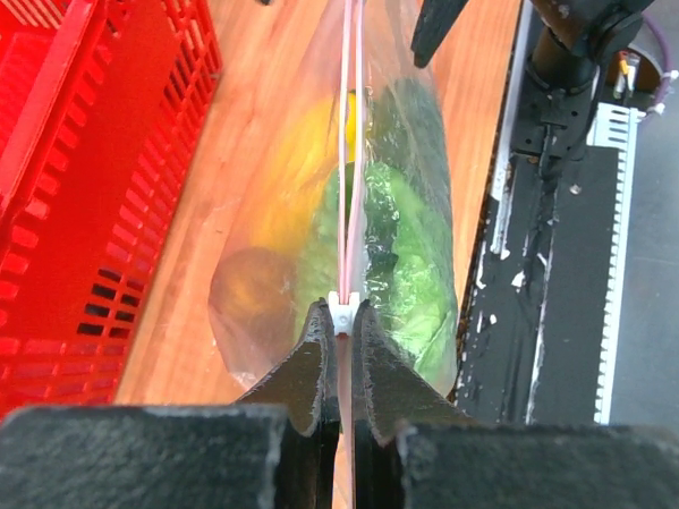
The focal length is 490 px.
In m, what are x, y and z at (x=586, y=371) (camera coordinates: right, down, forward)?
(0.213, 0.101, 0.415)

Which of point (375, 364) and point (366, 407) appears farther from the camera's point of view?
point (375, 364)

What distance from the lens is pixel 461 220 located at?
46.5cm

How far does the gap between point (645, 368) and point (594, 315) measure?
0.196 feet

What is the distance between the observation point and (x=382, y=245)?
0.523 feet

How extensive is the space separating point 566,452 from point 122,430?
1.18 inches

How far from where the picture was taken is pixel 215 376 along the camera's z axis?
44.2cm

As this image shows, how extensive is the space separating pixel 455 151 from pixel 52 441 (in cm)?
48.6

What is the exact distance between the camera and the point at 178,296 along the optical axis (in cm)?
46.5

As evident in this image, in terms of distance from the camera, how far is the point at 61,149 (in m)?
0.290

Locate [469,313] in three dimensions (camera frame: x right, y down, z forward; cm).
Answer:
(11.8, 5.4, 44.2)

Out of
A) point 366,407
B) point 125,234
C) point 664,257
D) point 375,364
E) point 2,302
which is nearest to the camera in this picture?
point 366,407

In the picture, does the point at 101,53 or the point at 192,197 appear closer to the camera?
the point at 101,53

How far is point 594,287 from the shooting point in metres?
0.434

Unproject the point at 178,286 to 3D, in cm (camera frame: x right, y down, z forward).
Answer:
(-15.3, 3.0, 46.8)

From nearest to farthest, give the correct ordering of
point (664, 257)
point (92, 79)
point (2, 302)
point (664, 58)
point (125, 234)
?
point (2, 302), point (92, 79), point (125, 234), point (664, 257), point (664, 58)

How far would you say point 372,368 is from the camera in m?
0.095

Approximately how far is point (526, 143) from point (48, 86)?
1.318 feet

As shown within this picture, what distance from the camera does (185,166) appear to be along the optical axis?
476 mm

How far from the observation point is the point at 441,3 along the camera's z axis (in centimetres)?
13.9

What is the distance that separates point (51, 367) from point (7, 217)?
0.131 meters

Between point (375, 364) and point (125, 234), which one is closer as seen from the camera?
point (375, 364)

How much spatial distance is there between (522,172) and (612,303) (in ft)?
0.481
